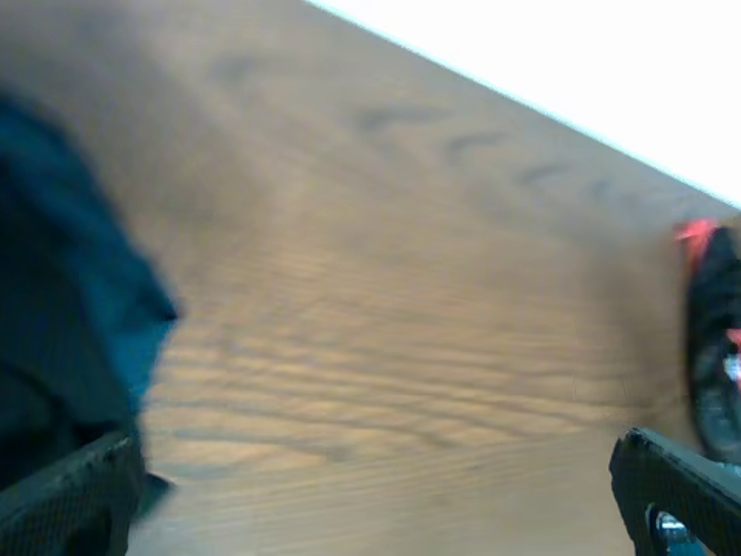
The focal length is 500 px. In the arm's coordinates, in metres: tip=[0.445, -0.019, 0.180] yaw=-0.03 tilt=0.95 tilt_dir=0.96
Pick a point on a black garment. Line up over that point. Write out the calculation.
Black garment: pixel (30, 315)
Going straight down, the gripper lands at: (130, 435)
Gap right in the image: about -0.054 m
Gap up in the image: about 0.039 m
Image right, in the arm's axes = (cos(yaw), sin(yaw)) = (cos(-0.03), sin(-0.03)) = (1.000, -0.030)
Image up, in the arm's axes = (-sin(yaw), cos(yaw)) = (0.030, 1.000)
Move = gap right * image right + gap up * image up = -0.054 * (1.000, -0.030) + 0.039 * (0.030, 1.000) = (-0.053, 0.041) m
Target = tip + move = (0.445, -0.019) + (-0.053, 0.041) = (0.392, 0.022) m
Length of the move = sqrt((-0.053)^2 + 0.041^2) = 0.067 m
Lined up before the move (within 0.02 m)? 0.067 >= 0.02, so no
